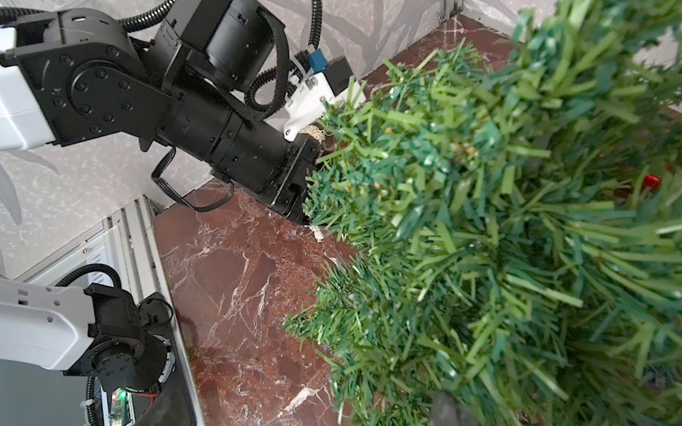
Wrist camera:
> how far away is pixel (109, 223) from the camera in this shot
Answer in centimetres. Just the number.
63.5
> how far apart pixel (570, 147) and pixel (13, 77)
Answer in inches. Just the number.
10.6
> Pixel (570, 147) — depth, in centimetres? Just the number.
14.9
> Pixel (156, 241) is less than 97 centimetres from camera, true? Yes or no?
Yes
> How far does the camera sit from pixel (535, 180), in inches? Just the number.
5.8
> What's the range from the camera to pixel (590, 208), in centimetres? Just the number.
14.0
